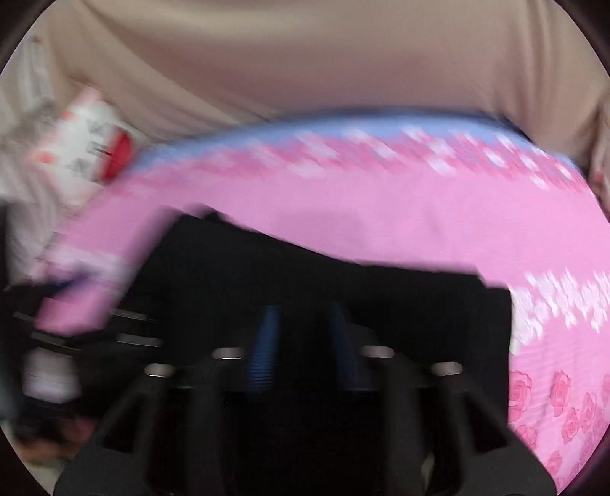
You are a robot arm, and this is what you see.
Of the spot at pixel column 490, row 240 and the spot at pixel column 464, row 89, the camera is farther from the spot at pixel column 464, row 89.
From the camera's viewpoint, the farther of the spot at pixel column 266, row 197 and the pants located at column 343, row 282 is the spot at pixel column 266, row 197.
The straight-line distance between the pants located at column 343, row 282 and the spot at pixel column 167, row 272 is 129 millimeters.
The spot at pixel column 371, row 58 appears at a camera distance of 264 millimeters.
A string stretched from the spot at pixel column 490, row 240 to the spot at pixel column 411, row 111 would measure 329 millimeters.
The spot at pixel column 195, row 375 is at a depth of 64 millimeters.
The spot at pixel column 266, row 197 and the spot at pixel column 195, row 375 sit about 252 millimeters from each other.
In this image, the depth of the spot at pixel column 411, row 111 is roughly 370 millimeters.
